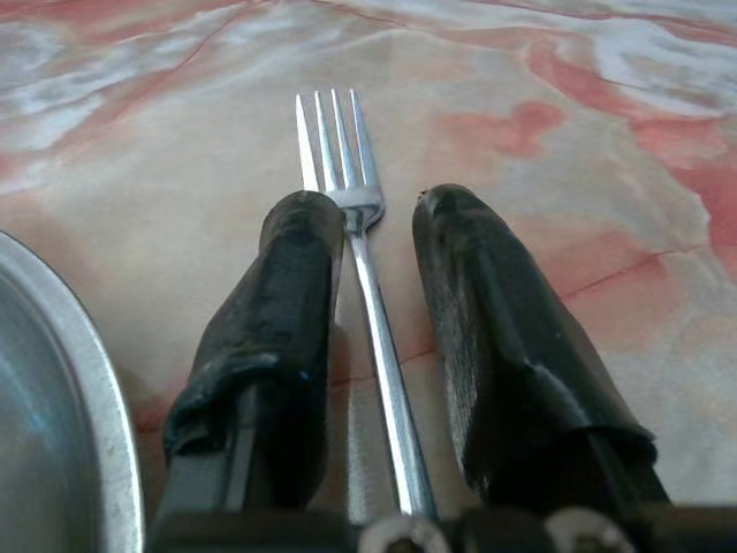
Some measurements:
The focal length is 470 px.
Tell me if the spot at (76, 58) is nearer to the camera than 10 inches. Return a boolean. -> True
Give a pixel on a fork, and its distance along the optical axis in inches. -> (352, 219), 5.0 inches
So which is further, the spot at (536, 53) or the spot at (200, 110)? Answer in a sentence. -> Looking at the spot at (536, 53) and the spot at (200, 110), the one further back is the spot at (536, 53).
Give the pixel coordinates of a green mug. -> I can't spot any green mug.
